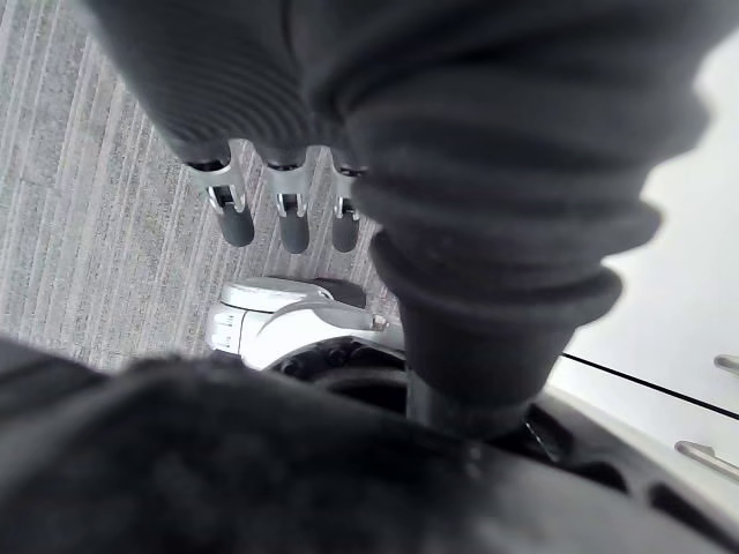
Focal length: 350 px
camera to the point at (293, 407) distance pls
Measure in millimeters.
57

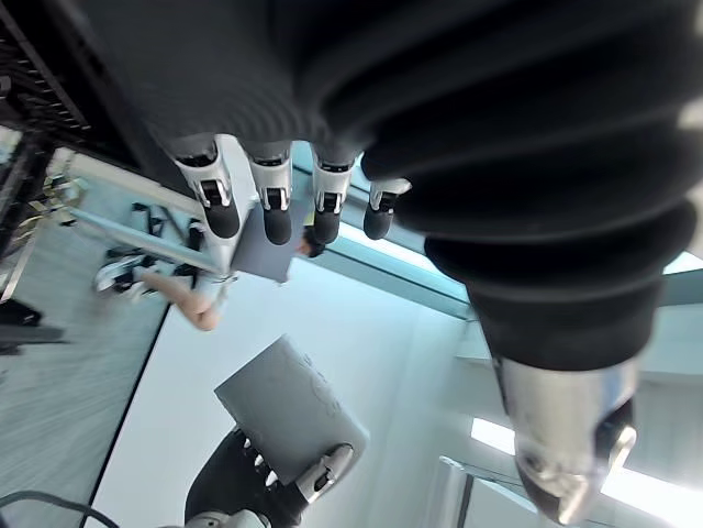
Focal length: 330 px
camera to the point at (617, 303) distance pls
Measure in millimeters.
100

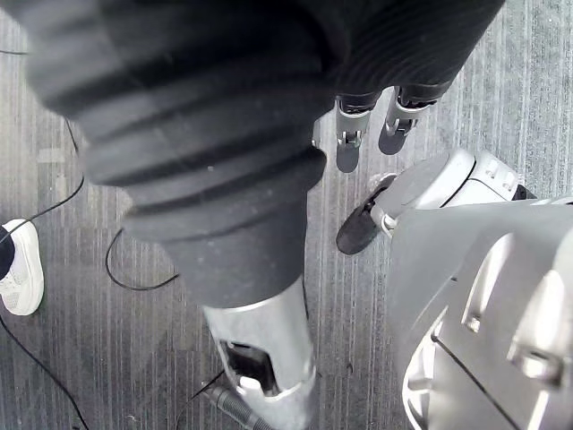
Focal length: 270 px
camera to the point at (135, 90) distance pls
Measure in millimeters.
41

